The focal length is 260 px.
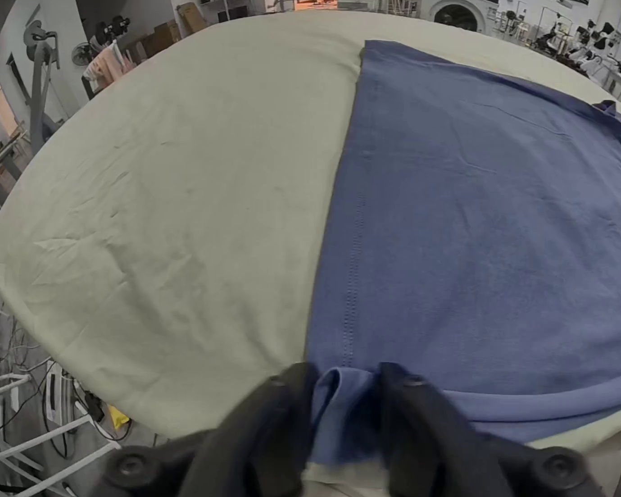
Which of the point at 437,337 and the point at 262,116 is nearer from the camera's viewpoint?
the point at 437,337

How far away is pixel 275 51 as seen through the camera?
337mm

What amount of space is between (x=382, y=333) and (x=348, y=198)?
0.328 feet

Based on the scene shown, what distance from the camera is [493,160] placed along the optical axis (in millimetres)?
195

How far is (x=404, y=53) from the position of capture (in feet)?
0.921

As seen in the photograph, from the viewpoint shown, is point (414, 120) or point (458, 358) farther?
point (414, 120)

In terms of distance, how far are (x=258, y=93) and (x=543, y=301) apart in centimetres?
34.4

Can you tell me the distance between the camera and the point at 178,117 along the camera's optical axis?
25.0cm

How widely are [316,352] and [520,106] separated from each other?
37.9 cm

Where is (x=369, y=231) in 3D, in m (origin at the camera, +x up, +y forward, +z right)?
(0.012, 0.178, 0.042)

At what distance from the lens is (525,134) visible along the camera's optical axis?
0.674ft

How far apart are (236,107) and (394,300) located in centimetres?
24.1

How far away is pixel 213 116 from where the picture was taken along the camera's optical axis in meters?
0.236

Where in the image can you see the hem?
[335, 415]

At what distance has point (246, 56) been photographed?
13.44 inches

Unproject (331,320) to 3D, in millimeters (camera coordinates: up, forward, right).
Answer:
(-45, 157, 13)

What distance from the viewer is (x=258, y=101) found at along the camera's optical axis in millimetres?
240
